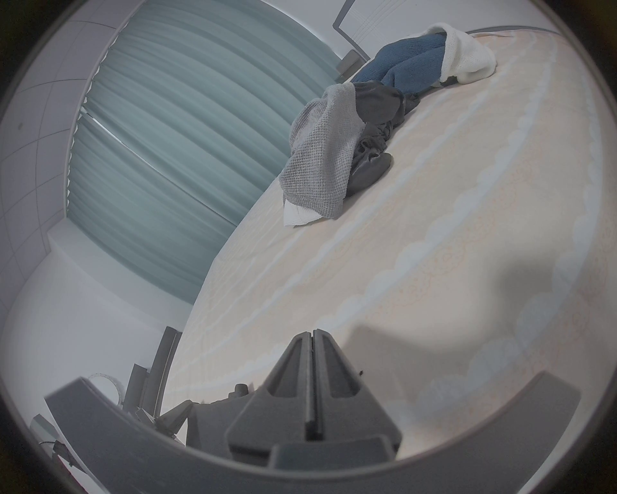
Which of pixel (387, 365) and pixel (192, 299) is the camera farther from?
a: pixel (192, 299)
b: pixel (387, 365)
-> a
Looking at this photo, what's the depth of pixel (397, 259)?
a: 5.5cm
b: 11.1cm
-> b
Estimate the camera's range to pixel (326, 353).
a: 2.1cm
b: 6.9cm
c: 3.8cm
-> b
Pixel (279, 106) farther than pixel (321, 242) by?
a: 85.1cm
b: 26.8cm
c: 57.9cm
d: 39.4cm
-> a
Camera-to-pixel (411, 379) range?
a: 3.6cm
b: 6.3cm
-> b
